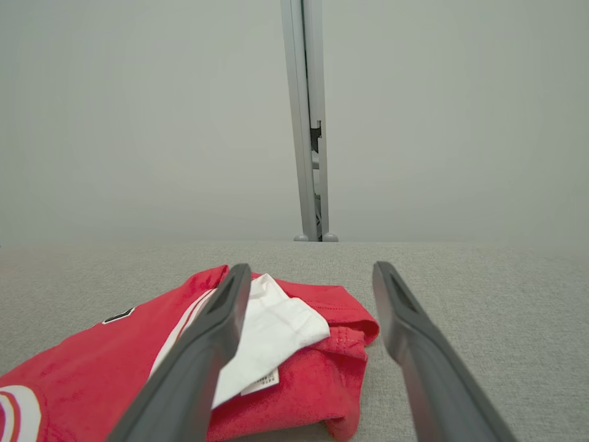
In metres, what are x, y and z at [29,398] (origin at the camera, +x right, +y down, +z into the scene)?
(-0.176, 0.117, 0.191)

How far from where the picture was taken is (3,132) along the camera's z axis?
0.76 m

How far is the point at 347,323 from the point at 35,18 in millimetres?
861

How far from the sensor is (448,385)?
5.9 cm

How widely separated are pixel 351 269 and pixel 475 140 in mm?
435

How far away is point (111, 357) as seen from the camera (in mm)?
219

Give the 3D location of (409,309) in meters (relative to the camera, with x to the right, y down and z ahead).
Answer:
(0.032, 0.025, 0.082)

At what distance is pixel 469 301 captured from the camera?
0.952 ft

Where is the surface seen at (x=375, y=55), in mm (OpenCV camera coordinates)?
(150, -306, 578)

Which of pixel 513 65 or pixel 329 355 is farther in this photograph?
pixel 513 65

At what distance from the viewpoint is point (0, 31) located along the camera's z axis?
662 millimetres

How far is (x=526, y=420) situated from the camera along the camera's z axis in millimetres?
178

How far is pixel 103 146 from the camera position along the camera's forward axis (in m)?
0.74

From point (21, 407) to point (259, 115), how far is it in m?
0.59

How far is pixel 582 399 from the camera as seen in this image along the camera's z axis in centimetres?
18.8

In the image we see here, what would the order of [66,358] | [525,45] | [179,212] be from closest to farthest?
[66,358], [525,45], [179,212]

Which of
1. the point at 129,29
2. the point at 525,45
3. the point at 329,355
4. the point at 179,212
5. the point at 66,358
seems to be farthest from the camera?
the point at 179,212

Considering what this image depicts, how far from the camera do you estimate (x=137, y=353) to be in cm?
22.0

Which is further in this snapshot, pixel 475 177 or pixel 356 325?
pixel 475 177

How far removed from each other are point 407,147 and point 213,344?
639 mm

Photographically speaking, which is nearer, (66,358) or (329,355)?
(329,355)

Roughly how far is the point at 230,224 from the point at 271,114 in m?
0.28

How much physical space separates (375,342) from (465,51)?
1.832 feet
